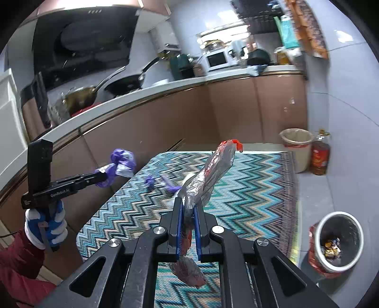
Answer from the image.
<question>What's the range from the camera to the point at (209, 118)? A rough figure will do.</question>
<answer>51 inches</answer>
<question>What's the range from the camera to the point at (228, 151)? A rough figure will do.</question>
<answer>6 inches</answer>
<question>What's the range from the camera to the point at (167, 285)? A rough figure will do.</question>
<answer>8 inches</answer>
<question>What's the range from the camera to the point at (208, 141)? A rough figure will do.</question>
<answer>50 inches</answer>
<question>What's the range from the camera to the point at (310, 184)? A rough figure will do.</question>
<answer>30 inches</answer>
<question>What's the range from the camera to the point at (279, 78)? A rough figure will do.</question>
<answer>33 inches</answer>
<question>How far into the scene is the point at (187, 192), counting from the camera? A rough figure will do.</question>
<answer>5 inches</answer>
